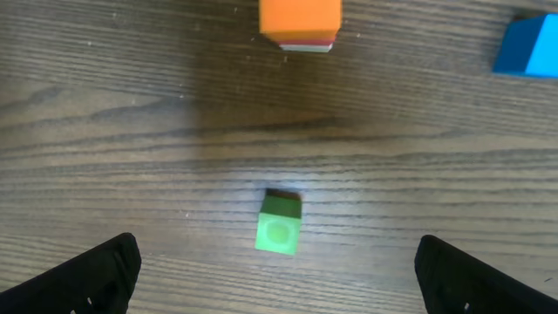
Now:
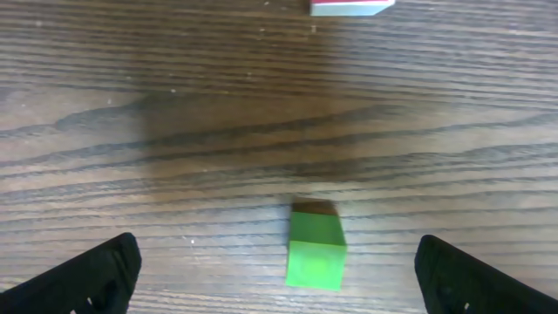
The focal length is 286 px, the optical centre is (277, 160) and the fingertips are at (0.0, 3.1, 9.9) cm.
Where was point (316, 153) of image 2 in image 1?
[285, 150]
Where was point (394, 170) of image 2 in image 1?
[344, 166]
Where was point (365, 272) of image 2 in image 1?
[322, 249]
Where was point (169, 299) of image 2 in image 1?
[164, 263]
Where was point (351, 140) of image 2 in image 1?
[312, 142]
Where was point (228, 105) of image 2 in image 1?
[221, 110]
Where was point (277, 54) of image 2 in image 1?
[258, 75]
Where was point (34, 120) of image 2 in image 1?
[75, 112]
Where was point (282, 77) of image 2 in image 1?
[261, 92]
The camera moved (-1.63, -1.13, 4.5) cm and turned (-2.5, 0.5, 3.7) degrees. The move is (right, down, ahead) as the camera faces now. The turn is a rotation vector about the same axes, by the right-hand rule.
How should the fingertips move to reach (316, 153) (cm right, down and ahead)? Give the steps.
In image 1: (285, 150)
Lens distortion: small
With the camera's turn undone = (285, 150) rotated by (2.5, -0.5, -3.7) degrees = (281, 137)
Parallax in x = 281 - 316 = -35 px
Pixels from centre = 281 - 277 = 4 px
Depth = (focal length × move right - pixels from centre × move ahead) / parallax = (286 × (-1.63) - 4 × 4.5) / (-35) = (-466.18 - 18) / (-35) = -484.18 / (-35) = 13.8 cm
Right of the camera = (x - centre x) × depth / focal length = (316 - 277) × 13.8 / 286 = 1.9 cm
Down from the camera = (y - centre y) × depth / focal length = (153 - 160) × 13.8 / 286 = -0.3 cm
Offset = (right, down, depth) - fingertips = (1.9, -0.3, 13.8) - (0.0, 3.1, 9.9) = (1.9, -3.4, 3.9) cm
Would closing now pinch that exact spot? no
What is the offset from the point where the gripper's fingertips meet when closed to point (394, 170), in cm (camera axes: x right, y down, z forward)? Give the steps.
In image 1: (344, 166)
Lens distortion: small
With the camera's turn undone = (344, 166) rotated by (2.5, -0.5, -3.7) degrees = (341, 149)
Parallax in x = 341 - 394 = -53 px
Pixels from centre = 341 - 277 = 64 px
Depth = (focal length × move right - pixels from centre × move ahead) / parallax = (286 × (-1.63) - 64 × 4.5) / (-53) = (-466.18 - 288) / (-53) = -754.18 / (-53) = 14.2 cm
Right of the camera = (x - centre x) × depth / focal length = (394 - 277) × 14.2 / 286 = 5.8 cm
Down from the camera = (y - centre y) × depth / focal length = (170 - 160) × 14.2 / 286 = 0.5 cm
Offset = (right, down, depth) - fingertips = (5.8, 0.5, 14.2) - (0.0, 3.1, 9.9) = (5.8, -2.6, 4.3) cm
Would closing now pinch that exact spot? no
